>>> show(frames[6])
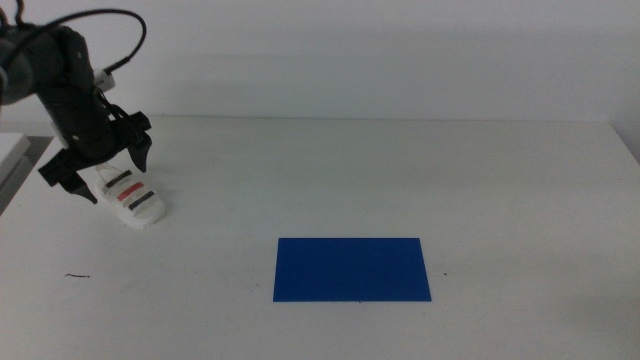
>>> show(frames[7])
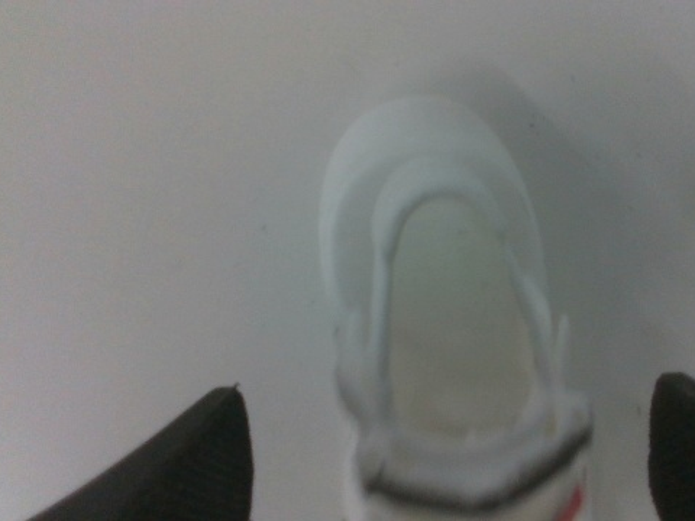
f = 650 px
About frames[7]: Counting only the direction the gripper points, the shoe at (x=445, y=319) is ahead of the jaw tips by 0.050 m.
